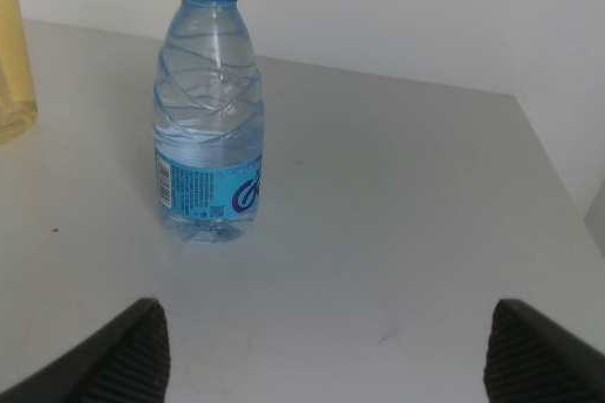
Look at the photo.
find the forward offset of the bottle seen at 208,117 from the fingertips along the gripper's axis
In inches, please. 7.5 in
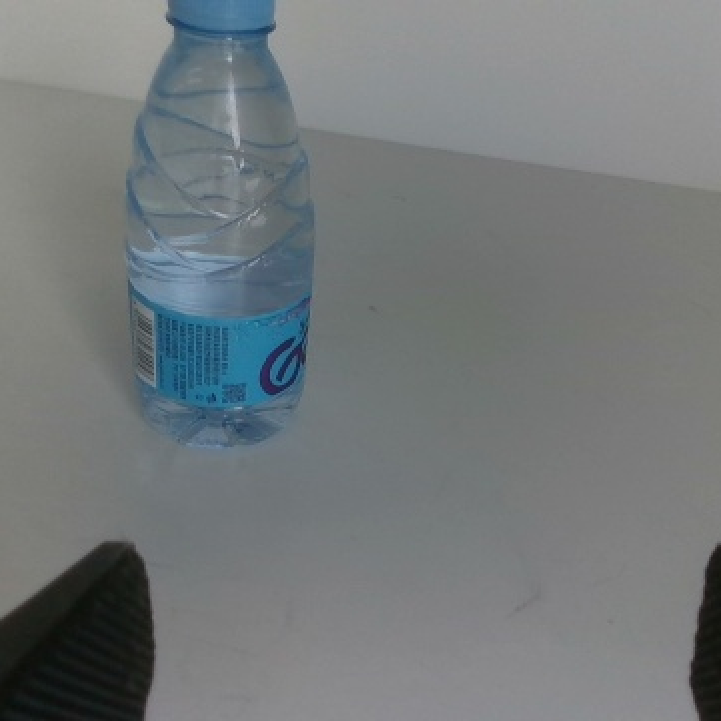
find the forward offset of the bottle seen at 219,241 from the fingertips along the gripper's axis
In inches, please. 7.5 in
